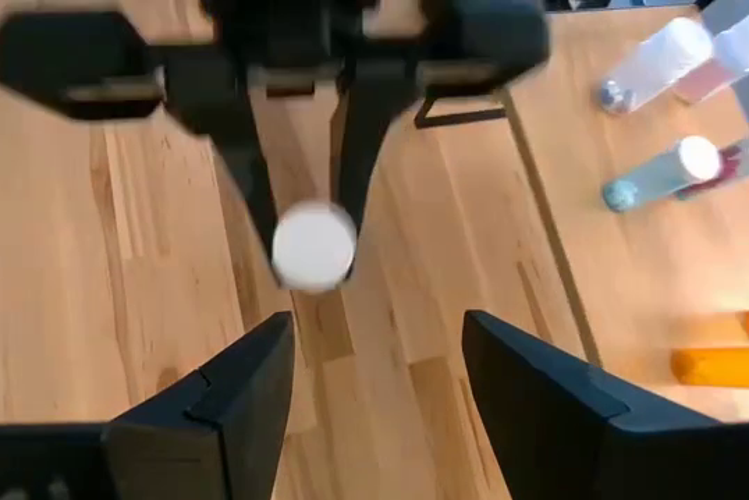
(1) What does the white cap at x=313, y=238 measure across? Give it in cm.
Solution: Around 2.6cm
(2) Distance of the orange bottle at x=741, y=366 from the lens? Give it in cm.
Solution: Around 24.2cm
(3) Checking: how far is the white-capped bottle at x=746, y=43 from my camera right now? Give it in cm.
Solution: Around 29.3cm
